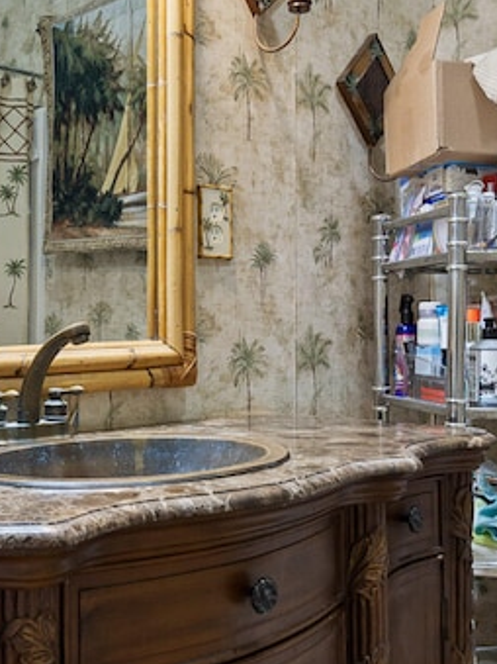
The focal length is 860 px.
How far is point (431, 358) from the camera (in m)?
1.831
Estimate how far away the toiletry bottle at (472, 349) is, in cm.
174.8
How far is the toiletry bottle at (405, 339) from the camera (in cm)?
193.3
